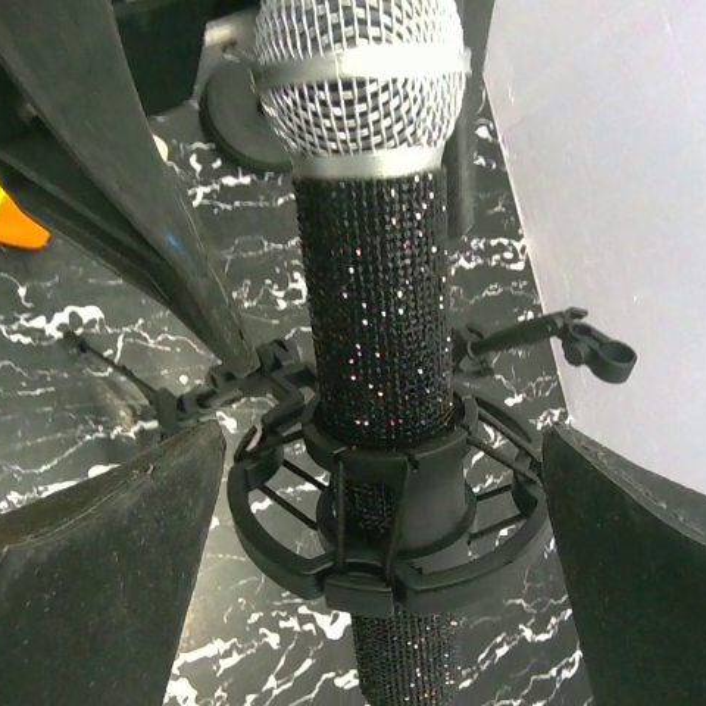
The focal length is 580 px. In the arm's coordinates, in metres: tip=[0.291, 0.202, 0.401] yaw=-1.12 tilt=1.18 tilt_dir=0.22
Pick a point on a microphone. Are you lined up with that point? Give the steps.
Microphone: at (361, 80)
Spot straight below the gripper: (370, 437)
Gap right in the picture ≈ -0.026 m
Gap up in the picture ≈ 0.070 m
Picture right, in the arm's axes = (cos(yaw), sin(yaw)) = (cos(-1.12), sin(-1.12)) = (0.436, -0.900)
Picture up, in the arm's axes = (-sin(yaw), cos(yaw)) = (0.900, 0.436)
Move = gap right · picture right + gap up · picture up = -0.026 · (0.436, -0.900) + 0.070 · (0.900, 0.436) = (0.052, 0.054) m
Goal = tip + move = (0.291, 0.202) + (0.052, 0.054) = (0.343, 0.256) m
Distance to move = √(0.052² + 0.054²) = 0.075 m
Lined up (within 0.02 m)? 0.075 ≥ 0.02, so no
